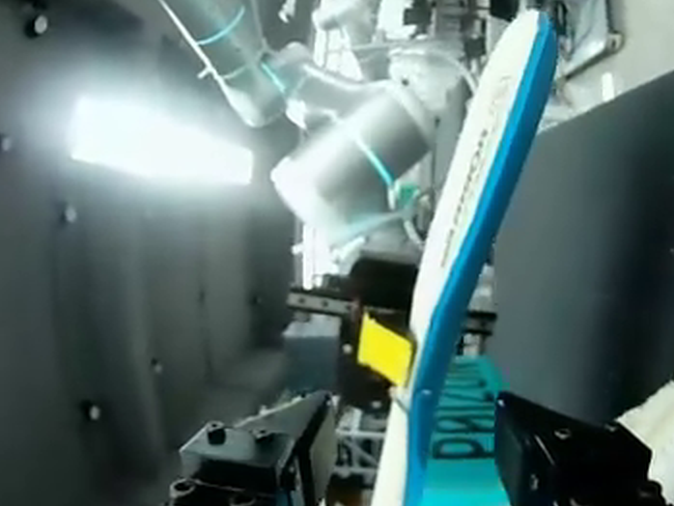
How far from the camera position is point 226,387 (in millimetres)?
5075

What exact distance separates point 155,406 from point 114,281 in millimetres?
1383

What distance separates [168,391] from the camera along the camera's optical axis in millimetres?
3826

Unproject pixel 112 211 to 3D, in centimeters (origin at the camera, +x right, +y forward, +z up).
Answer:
(-178.5, 286.4, 31.9)

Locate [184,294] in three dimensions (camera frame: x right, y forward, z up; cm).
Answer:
(-162.7, 410.0, -42.5)

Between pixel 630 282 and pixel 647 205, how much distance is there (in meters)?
0.058

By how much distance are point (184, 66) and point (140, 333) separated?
2340mm

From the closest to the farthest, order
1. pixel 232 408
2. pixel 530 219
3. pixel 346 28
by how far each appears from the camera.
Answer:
1. pixel 530 219
2. pixel 346 28
3. pixel 232 408

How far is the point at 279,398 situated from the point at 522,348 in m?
5.314

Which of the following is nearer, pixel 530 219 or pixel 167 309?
pixel 530 219

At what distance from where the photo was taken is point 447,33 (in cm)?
349.2

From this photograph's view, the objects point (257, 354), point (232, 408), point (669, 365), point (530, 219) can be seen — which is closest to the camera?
point (669, 365)

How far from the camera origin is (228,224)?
16.184 feet

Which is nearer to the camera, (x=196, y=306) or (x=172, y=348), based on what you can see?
(x=172, y=348)

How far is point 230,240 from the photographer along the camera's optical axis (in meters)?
5.006

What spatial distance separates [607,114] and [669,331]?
0.190 meters

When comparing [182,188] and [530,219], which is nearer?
[530,219]

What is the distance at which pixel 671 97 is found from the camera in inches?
6.99

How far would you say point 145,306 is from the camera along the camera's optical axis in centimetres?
343.0

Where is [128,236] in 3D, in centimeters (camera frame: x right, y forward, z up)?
(-175.5, 309.1, 13.5)

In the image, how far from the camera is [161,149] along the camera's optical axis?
2.404 meters

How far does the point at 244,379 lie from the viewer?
210.54 inches

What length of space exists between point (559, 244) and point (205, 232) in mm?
4417
